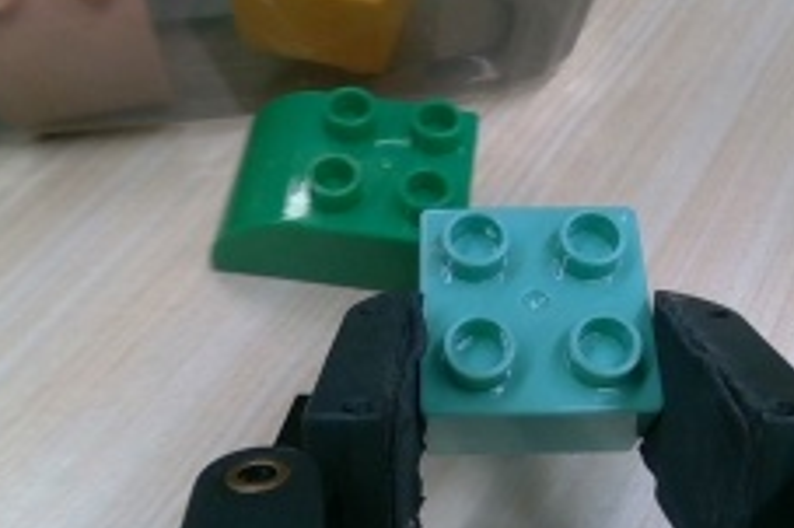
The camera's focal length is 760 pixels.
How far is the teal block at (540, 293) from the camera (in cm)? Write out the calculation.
Actual span ≈ 3.1 cm
Endpoints: (540, 208), (540, 449)
Apparent span = 449 − 208 = 241 px
Depth = focal length × actual span / apparent span = 760 × 3.1 / 241 = 9.8 cm
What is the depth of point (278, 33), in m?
0.14
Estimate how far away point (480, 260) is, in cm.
9.1
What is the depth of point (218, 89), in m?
0.15
